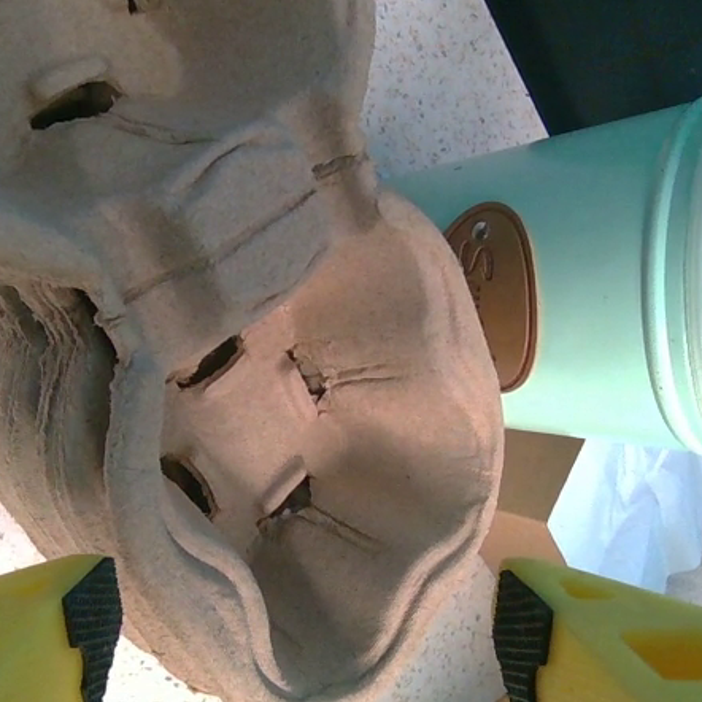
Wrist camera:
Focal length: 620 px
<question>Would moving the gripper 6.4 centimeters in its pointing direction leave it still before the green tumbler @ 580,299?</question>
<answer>yes</answer>
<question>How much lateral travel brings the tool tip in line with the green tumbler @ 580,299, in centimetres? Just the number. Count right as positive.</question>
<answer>7.4</answer>
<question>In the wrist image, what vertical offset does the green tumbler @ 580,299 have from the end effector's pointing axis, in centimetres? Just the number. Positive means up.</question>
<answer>1.2</answer>
